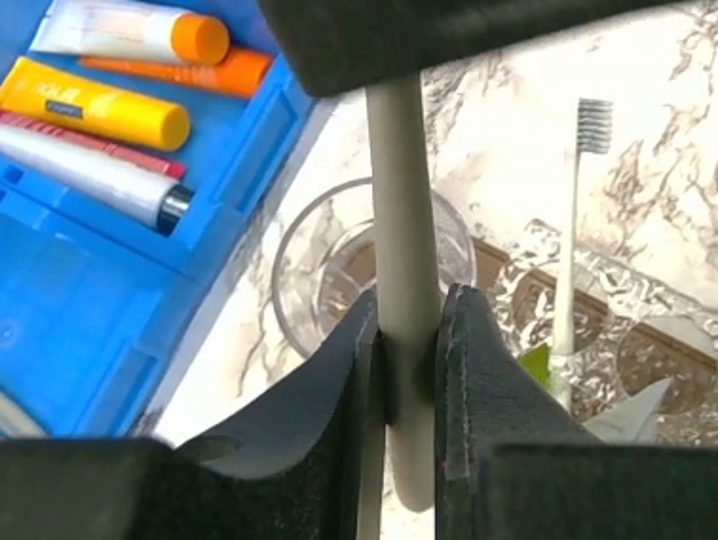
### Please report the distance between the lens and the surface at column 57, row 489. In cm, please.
About 3.5 centimetres.

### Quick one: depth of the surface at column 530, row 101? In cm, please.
Roughly 42.2 centimetres.

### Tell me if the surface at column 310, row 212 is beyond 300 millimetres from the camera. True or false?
true

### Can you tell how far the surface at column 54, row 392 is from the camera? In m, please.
Close to 0.451 metres.

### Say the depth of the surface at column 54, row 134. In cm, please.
47.5 centimetres or so.

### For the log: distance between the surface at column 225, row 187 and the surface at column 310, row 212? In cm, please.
5.9 centimetres or so.

